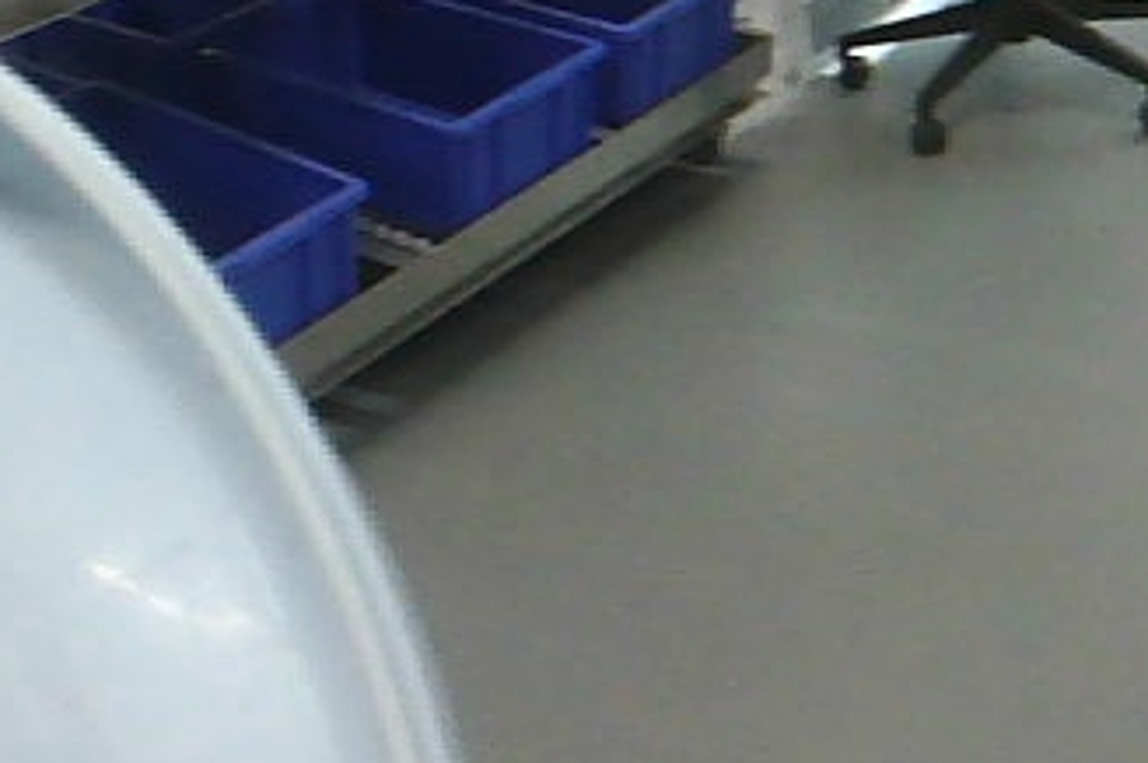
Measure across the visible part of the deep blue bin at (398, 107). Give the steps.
True size ≈ 50.3 cm
Edge pixels: (213, 58), (575, 155)
Size in pixels = sqrt((575 - 213)^2 + (155 - 58)^2) = 375 px
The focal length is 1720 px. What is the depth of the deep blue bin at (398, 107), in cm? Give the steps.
Depth = focal length * true size / size in pixels = 1720 * 50.3 / 375 = 230.7 cm
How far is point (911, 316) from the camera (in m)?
2.342
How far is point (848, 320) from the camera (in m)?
2.355
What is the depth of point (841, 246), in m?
2.544
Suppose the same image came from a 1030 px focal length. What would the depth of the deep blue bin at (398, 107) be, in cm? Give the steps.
Depth = focal length * true size / size in pixels = 1030 * 50.3 / 375 = 138.2 cm
